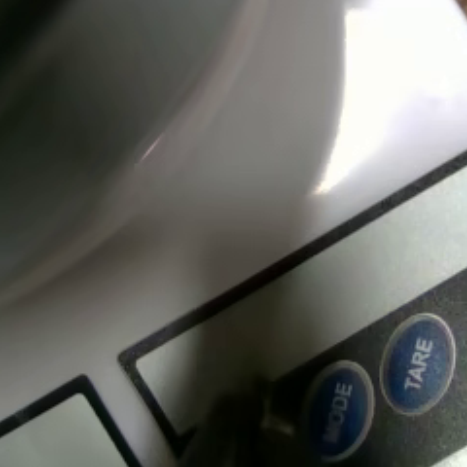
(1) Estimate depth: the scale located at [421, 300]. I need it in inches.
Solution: 3.8 in, roughly.
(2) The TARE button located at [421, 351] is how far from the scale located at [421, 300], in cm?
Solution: Close to 0.8 cm.
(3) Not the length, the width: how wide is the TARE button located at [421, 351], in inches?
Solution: Somewhere near 0.4 in.
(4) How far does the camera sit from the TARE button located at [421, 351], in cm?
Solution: Estimated at 9.7 cm.
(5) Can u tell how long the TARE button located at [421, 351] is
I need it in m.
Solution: Looks like 0.016 m.
